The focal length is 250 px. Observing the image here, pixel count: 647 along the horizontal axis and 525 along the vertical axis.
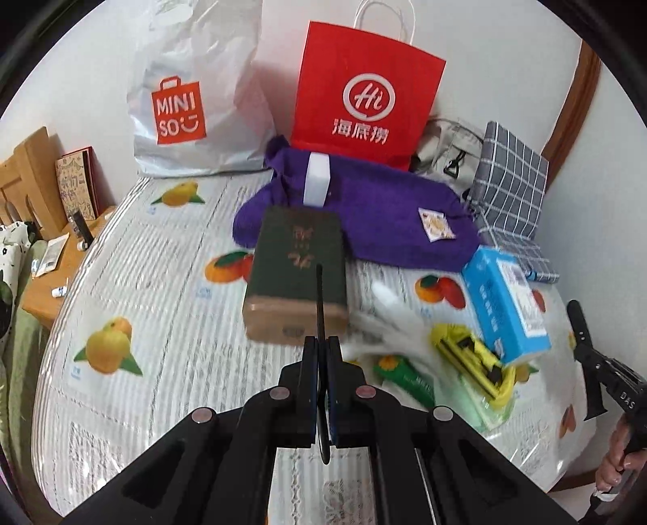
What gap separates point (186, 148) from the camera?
28.6 centimetres

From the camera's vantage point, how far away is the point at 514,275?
0.263 m

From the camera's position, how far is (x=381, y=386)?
198mm

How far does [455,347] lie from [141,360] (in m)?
0.284

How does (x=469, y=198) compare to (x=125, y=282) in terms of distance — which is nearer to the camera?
(x=125, y=282)

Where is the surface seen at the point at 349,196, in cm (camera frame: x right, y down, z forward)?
(4.7, -13.4, 37.7)

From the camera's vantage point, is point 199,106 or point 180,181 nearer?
point 199,106

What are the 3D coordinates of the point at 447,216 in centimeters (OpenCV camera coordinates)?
(23.2, -11.6, 39.9)

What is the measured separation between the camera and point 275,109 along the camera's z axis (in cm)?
40.9

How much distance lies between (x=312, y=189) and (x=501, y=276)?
0.275 m

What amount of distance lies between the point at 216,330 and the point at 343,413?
18.1 centimetres

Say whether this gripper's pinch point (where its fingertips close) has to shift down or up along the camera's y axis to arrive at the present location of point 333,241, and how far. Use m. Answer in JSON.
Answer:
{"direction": "up", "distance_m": 0.070}

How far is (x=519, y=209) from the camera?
1.332 ft

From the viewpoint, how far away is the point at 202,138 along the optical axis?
0.278m

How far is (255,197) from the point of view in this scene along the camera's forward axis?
277 millimetres

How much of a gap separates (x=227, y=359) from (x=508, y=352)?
298 mm

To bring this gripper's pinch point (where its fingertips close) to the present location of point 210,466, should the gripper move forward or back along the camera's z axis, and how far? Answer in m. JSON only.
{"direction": "back", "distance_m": 0.084}

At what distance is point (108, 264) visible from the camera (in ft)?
0.735

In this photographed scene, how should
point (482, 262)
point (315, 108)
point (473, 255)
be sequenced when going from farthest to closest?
point (315, 108) → point (473, 255) → point (482, 262)

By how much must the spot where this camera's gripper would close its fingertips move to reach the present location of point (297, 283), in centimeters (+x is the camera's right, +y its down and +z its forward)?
(-1.7, -3.2, 5.6)

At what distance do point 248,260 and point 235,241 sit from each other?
0.028 metres

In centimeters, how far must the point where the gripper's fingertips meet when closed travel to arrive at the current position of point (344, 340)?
10.9

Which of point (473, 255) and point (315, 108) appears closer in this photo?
point (473, 255)

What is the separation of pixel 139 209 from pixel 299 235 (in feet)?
0.865

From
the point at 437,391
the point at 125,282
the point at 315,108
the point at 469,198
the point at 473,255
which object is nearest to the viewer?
the point at 437,391

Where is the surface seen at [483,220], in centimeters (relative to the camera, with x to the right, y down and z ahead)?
(30.2, -11.0, 37.7)

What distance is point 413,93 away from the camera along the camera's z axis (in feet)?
0.984
